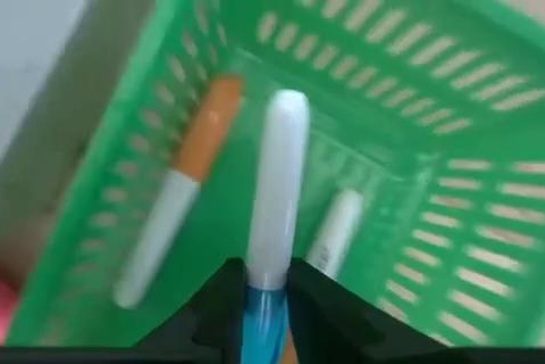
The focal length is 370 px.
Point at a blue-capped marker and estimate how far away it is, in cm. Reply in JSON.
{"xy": [275, 195], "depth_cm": 9.0}
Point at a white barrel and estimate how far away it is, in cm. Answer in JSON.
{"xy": [278, 159], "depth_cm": 8.7}
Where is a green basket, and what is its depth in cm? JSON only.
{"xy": [399, 148], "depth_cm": 13.3}
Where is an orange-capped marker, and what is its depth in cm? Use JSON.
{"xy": [177, 195], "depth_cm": 12.1}
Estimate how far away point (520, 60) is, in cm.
8.6
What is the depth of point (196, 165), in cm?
12.0
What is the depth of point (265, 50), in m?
0.126
